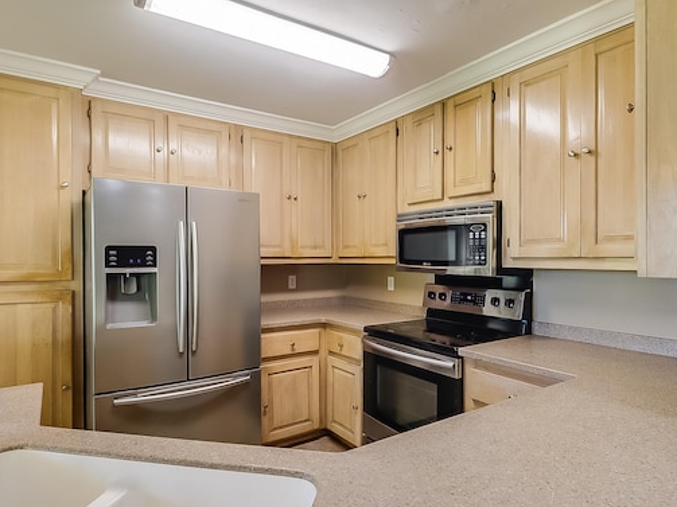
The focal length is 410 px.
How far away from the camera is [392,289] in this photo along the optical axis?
311cm

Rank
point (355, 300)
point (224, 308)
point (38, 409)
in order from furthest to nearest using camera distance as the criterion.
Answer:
1. point (355, 300)
2. point (224, 308)
3. point (38, 409)

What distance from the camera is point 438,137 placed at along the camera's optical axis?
7.79 feet

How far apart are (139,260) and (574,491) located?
198cm

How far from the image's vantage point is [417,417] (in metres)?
2.06

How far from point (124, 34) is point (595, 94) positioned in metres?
2.03

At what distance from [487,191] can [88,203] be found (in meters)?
2.05

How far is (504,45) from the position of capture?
1.95m

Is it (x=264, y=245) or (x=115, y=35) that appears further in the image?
(x=264, y=245)

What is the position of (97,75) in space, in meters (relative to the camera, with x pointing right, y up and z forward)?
(-1.31, 0.96, 2.22)

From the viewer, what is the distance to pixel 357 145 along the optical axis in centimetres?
303

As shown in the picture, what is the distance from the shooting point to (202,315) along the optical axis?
2.19 metres

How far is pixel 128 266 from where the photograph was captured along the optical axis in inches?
79.1

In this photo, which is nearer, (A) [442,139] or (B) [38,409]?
(B) [38,409]

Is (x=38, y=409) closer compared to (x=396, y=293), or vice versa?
(x=38, y=409)

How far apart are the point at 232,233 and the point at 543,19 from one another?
180 cm

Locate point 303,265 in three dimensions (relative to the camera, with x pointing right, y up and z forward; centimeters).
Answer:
(-29, -10, 338)

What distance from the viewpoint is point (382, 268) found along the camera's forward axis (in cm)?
321

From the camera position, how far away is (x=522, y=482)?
714 millimetres

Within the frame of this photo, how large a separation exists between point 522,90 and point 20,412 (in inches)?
89.3

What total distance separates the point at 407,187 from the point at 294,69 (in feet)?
3.17

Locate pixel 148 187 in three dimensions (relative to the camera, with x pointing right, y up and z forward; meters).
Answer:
(-0.96, 0.33, 2.06)

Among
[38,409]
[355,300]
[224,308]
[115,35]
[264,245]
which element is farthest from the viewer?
[355,300]
